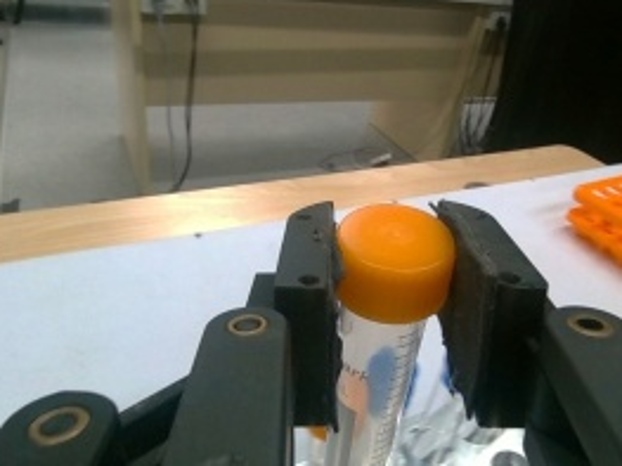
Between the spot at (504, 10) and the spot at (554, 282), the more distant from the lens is the spot at (504, 10).
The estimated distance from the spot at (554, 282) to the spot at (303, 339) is forty-one centimetres.
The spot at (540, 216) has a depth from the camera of fifty-two centimetres.
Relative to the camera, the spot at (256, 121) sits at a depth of two hundred thirty-two centimetres.
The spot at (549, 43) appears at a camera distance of one hundred thirty-eight centimetres.
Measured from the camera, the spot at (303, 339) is eight centimetres away.
